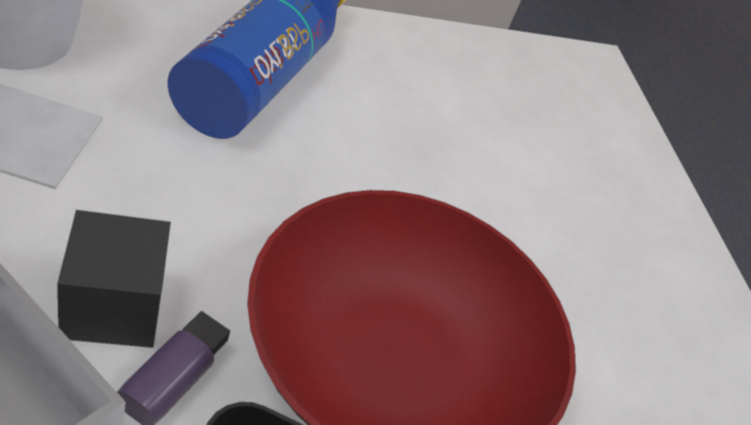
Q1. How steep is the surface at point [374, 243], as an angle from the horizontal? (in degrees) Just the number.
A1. 43

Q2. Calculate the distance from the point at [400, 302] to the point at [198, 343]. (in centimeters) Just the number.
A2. 11

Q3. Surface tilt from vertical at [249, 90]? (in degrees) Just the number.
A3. 35

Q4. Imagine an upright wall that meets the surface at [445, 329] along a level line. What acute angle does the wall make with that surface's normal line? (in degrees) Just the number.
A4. 1

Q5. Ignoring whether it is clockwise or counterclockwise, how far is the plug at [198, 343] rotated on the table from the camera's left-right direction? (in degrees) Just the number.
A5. 59

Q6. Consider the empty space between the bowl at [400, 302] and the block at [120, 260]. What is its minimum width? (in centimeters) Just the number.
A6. 4

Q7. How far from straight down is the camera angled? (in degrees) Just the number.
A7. 45

